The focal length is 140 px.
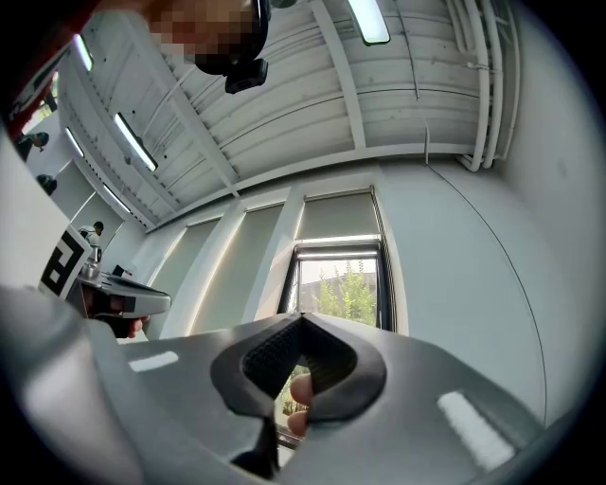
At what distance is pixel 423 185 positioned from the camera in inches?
35.90

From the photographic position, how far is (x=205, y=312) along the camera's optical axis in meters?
1.14

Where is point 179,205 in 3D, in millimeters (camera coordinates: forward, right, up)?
(2543, -2691, 825)

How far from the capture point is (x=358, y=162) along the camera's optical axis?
1.41 m

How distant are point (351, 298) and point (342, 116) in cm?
166.8

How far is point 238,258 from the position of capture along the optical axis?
1.40 metres

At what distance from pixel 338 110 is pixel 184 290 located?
2.33 meters

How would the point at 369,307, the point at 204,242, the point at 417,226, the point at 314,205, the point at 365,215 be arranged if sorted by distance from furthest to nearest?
1. the point at 204,242
2. the point at 314,205
3. the point at 365,215
4. the point at 369,307
5. the point at 417,226

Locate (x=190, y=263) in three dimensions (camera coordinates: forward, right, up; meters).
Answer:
(1.725, -1.569, -0.300)

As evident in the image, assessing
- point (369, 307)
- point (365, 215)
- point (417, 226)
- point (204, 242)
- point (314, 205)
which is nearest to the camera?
point (417, 226)

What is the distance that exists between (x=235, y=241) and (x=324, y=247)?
1.06 metres

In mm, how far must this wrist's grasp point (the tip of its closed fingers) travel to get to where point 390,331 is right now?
866

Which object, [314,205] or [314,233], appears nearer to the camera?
[314,233]

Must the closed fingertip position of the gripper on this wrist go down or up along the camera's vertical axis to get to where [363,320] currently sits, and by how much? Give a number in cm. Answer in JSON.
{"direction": "down", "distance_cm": 54.8}

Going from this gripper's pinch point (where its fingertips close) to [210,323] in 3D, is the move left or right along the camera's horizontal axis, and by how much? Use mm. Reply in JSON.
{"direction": "left", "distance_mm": 802}

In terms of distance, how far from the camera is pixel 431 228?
26.91 inches

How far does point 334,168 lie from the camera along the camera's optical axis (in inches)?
58.05

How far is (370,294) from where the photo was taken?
3.378 ft

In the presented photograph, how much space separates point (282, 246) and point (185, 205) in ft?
9.39

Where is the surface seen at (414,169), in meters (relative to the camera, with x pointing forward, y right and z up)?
(1.073, 1.067, 0.699)

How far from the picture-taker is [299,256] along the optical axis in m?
1.26

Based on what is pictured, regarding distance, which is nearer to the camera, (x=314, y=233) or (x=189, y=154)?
(x=314, y=233)

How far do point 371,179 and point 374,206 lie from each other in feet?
0.94

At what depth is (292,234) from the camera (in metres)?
1.25

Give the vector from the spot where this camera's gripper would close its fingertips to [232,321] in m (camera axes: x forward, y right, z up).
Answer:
(0.888, -0.545, -0.575)

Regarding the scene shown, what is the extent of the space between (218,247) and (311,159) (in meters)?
1.39
